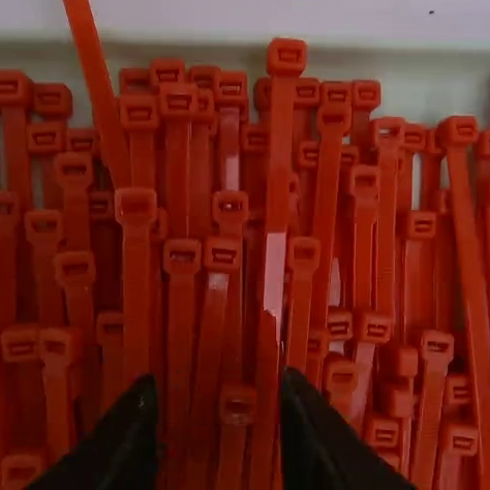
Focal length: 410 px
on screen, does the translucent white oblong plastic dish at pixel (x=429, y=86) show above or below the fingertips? In the frame, the translucent white oblong plastic dish at pixel (x=429, y=86) is above the fingertips.
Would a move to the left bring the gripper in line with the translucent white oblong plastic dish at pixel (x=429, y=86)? No
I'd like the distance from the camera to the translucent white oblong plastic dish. 12.1cm from the camera.
